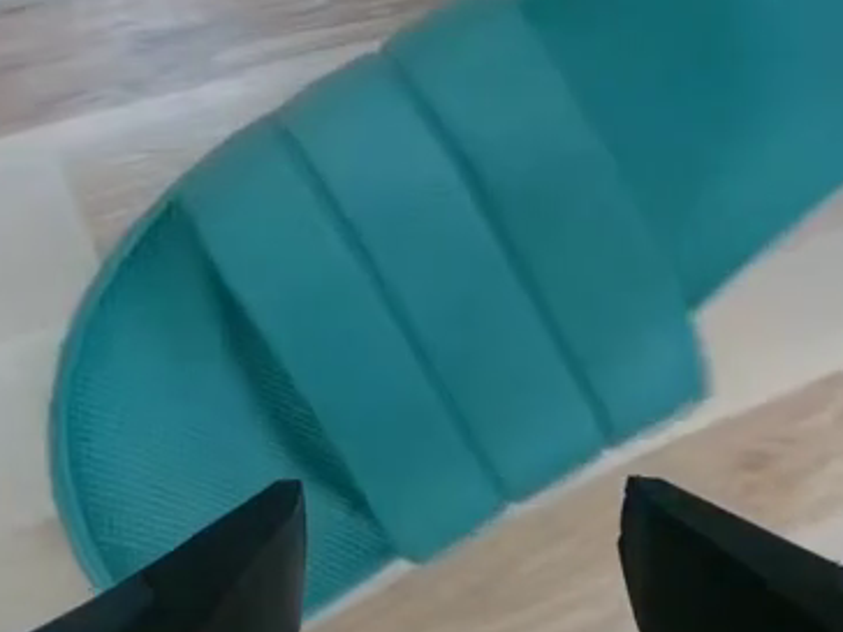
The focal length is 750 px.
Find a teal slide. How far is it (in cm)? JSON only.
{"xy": [383, 325], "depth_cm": 15.8}
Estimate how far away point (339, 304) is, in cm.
15.7
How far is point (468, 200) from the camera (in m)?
0.153
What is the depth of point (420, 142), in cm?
15.1
